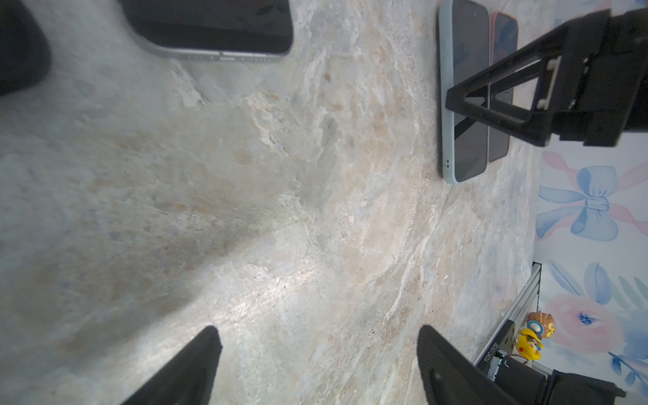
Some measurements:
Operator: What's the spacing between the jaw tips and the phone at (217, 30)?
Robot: Approximately 130 mm.
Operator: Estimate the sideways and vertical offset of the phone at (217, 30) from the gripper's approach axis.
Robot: Left: 42 mm, then up: 108 mm.
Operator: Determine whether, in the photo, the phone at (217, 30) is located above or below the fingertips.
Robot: Above.
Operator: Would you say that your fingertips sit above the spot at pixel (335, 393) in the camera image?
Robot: Yes.
